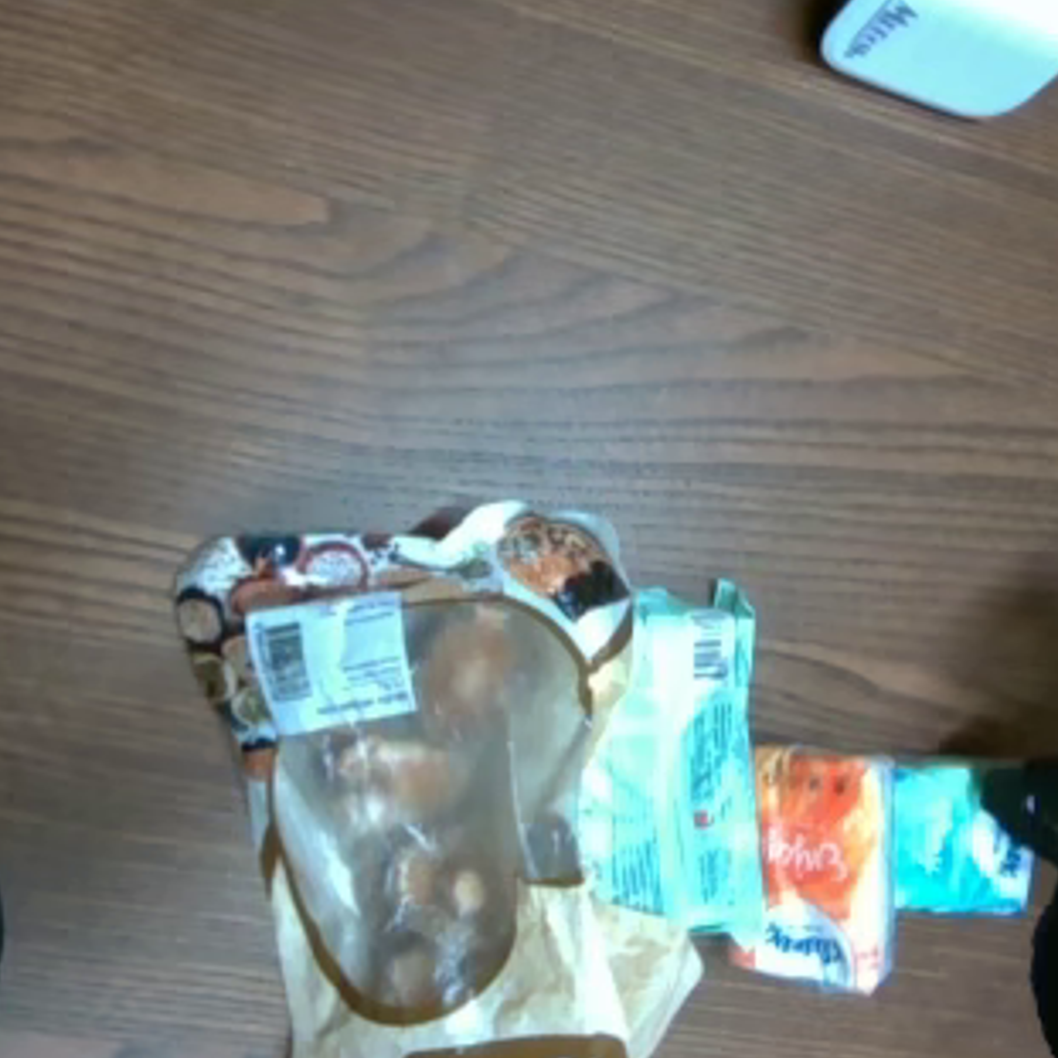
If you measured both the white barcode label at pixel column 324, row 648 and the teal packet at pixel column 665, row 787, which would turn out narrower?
The white barcode label.
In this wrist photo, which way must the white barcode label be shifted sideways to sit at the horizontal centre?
Right.
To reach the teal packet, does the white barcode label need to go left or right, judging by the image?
Right.
